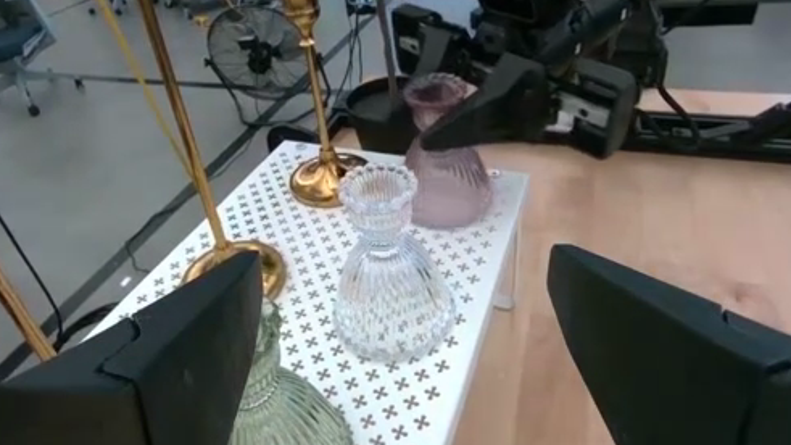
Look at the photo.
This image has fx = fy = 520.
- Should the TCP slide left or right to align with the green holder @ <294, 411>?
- Looks like left.
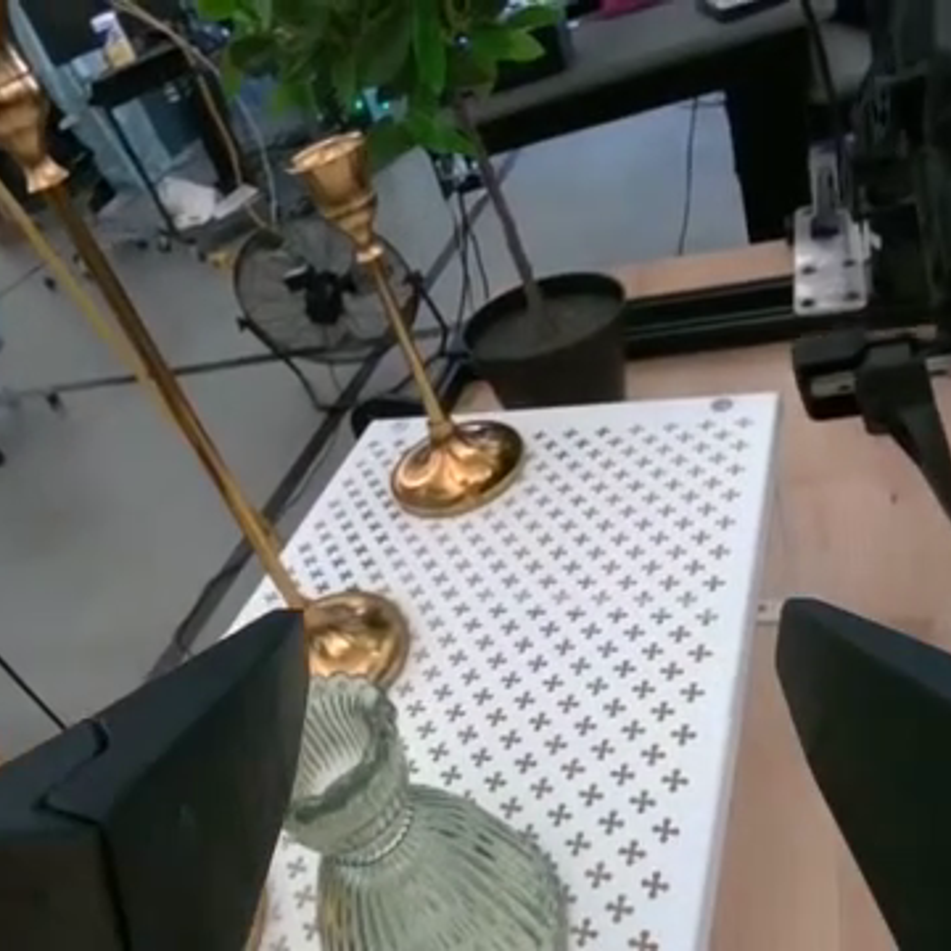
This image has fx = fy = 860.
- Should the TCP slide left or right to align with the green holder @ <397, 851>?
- Looks like left.
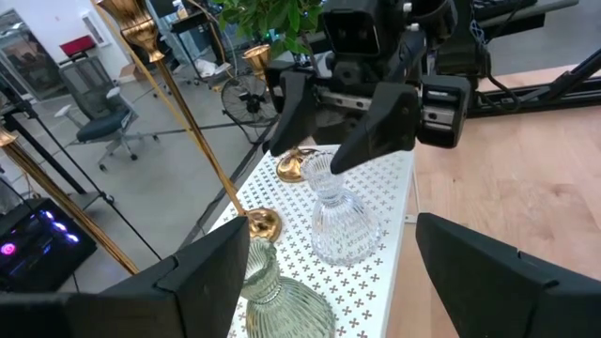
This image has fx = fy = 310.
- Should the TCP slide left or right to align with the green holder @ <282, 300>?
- Looks like left.
